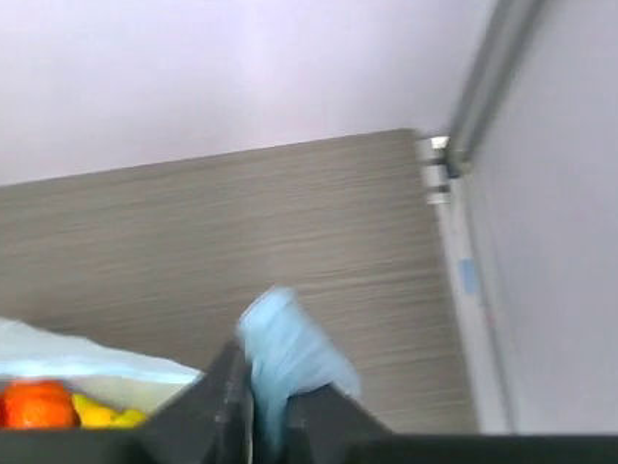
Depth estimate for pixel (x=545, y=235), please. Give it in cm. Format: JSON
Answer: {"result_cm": 42.9}
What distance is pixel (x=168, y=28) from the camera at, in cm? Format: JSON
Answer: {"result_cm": 40.8}
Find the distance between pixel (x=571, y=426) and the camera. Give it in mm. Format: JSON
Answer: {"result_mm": 413}
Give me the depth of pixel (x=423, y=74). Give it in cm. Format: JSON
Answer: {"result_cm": 49.7}
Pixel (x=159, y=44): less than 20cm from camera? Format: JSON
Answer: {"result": false}
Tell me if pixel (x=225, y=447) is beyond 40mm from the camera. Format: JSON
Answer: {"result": true}
